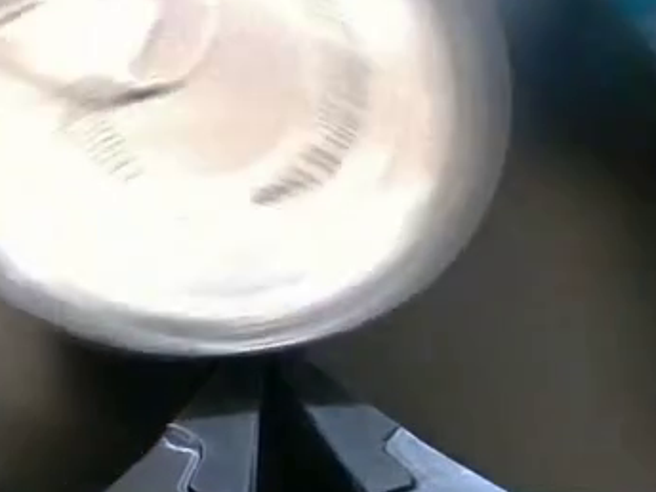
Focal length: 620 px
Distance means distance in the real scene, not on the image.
The estimated distance from the point at (342, 166) to the point at (540, 65) is 8 cm.
The point at (342, 166) is at a depth of 10 cm.
Along the optical axis, the point at (540, 65) is offset behind the point at (132, 382) by 6 cm.
The distance between the lens and the point at (370, 205) is 10 cm.
